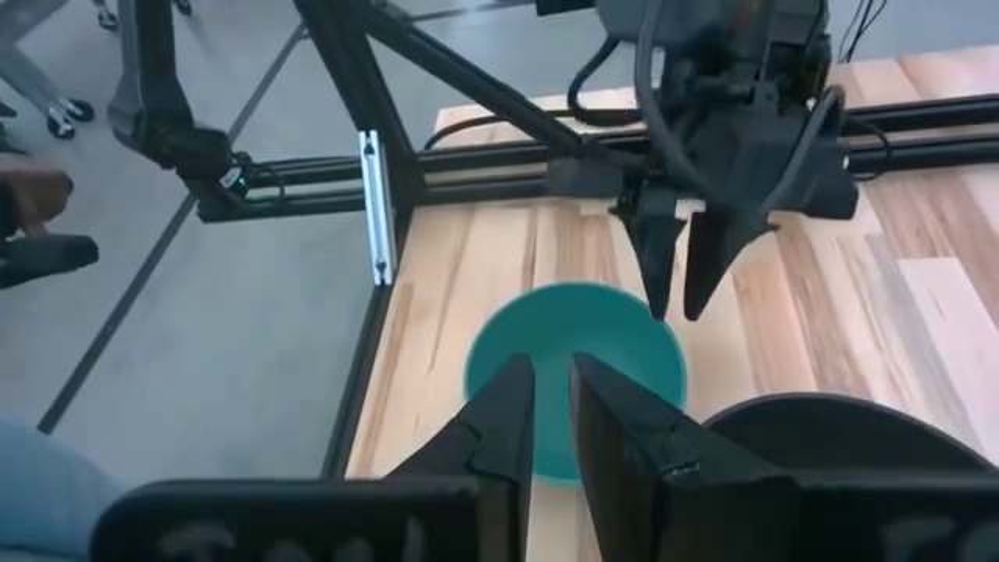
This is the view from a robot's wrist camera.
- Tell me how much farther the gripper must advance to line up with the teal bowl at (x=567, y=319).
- approx. 264 mm
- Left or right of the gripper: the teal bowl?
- right
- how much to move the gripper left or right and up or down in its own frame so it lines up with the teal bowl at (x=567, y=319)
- right 40 mm, then down 109 mm
